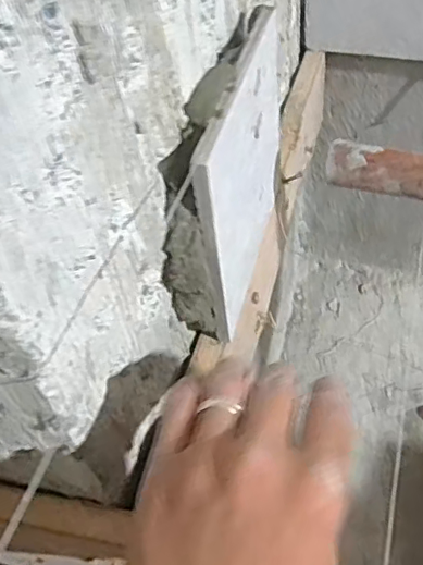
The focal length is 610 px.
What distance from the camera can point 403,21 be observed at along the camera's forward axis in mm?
538

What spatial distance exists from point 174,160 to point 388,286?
631mm

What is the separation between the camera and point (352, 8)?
0.541m

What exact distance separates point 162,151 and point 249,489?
0.512 ft

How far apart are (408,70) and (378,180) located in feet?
0.892

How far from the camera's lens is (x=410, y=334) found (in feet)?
2.675

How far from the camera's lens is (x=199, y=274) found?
0.315 meters

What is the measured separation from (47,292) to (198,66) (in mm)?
153

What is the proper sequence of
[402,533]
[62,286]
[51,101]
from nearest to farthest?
1. [51,101]
2. [62,286]
3. [402,533]

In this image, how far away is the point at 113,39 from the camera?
0.724 feet

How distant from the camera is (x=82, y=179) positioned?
0.228 metres

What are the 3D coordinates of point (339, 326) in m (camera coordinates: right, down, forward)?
(0.178, 0.058, 0.832)

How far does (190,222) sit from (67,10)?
129 mm

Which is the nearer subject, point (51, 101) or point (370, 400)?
point (51, 101)

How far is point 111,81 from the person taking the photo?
22.8 cm

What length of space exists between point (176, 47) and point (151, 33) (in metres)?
0.029

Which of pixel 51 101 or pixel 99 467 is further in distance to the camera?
pixel 99 467

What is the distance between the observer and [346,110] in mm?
660

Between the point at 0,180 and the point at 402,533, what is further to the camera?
the point at 402,533

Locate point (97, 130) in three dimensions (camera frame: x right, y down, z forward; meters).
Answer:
(-0.043, -0.058, 0.228)

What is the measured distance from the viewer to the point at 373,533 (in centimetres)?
66.7

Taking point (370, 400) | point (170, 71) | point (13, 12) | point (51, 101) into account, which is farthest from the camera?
point (370, 400)

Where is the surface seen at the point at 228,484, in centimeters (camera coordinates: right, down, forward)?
(0.7, 7.0, 21.9)
